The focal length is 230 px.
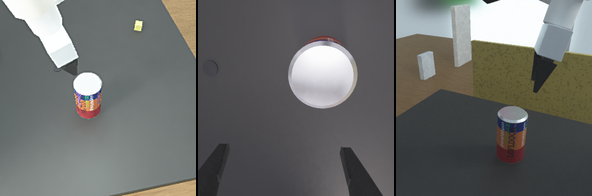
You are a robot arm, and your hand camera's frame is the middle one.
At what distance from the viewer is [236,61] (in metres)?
0.35

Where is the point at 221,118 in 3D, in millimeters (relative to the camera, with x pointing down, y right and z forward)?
(35, -126, 386)

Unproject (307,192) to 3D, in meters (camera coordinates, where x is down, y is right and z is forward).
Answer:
(0.164, 0.020, 0.407)

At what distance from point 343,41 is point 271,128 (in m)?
0.17

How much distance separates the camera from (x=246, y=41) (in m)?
0.34

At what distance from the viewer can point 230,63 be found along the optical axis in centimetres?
35.6

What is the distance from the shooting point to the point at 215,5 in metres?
0.33

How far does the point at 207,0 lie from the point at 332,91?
0.24 metres

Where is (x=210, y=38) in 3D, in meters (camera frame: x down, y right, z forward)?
(-0.091, -0.130, 0.348)

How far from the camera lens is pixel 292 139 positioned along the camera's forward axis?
1.250 ft

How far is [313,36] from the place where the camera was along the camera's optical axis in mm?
330

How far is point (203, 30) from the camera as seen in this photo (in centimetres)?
34.6

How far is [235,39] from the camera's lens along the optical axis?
34.4cm

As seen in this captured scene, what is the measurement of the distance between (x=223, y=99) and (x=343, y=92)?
223 mm

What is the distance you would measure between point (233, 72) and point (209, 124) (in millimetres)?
104

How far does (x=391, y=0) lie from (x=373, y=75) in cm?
9.9

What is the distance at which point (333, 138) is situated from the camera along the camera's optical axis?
0.37 m
